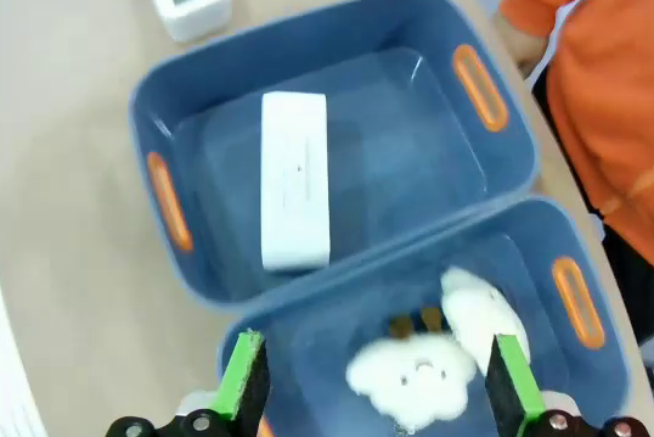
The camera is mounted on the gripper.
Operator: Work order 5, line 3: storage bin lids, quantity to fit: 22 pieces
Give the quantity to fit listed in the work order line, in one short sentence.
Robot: The quantity to fit is 22 pieces.
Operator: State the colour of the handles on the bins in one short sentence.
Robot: The handles are orange.
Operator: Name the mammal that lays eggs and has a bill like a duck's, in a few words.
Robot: The platypus
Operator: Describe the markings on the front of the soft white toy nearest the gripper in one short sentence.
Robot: It has a simple face with small dark eyes.
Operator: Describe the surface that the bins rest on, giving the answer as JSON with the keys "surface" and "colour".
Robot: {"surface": "flat tabletop", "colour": "beige"}
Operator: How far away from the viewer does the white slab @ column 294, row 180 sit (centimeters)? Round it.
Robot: 30 cm
